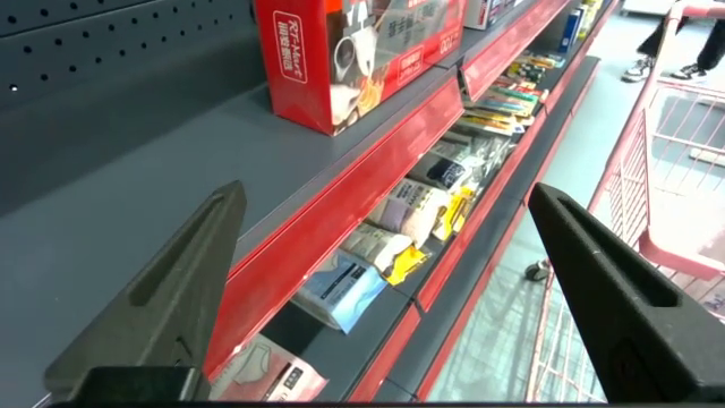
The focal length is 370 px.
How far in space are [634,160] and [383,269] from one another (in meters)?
0.519

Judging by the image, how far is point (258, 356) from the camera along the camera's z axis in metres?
0.565

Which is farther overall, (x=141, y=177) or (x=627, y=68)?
(x=627, y=68)

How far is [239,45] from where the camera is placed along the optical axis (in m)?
0.445

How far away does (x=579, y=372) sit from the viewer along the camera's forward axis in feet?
3.581

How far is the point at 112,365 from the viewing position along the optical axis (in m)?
0.067

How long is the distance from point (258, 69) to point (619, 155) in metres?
0.731

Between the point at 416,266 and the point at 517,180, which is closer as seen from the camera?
the point at 416,266

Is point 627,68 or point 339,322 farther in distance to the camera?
point 627,68

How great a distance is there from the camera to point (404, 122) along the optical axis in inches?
12.72

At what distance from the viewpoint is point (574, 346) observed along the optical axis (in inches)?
44.99

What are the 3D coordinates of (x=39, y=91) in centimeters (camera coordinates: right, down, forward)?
(-31.1, -11.6, 35.8)

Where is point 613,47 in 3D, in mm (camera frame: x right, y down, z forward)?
(1811, -1191, 2689)

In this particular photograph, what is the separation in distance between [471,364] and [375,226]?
622mm

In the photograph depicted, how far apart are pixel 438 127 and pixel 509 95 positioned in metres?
0.935

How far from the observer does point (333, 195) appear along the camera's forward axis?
262 millimetres

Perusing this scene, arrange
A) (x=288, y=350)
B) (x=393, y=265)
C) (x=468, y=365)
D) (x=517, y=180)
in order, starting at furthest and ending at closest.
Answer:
(x=517, y=180) > (x=468, y=365) > (x=393, y=265) > (x=288, y=350)

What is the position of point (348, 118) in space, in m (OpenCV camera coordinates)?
(-0.011, -0.075, 0.301)

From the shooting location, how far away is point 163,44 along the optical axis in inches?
16.96

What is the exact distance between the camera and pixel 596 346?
0.093 metres

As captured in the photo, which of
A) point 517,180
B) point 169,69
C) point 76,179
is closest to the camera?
point 76,179

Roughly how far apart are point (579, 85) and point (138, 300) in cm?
241.1

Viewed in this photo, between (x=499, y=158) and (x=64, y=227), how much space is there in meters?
0.914
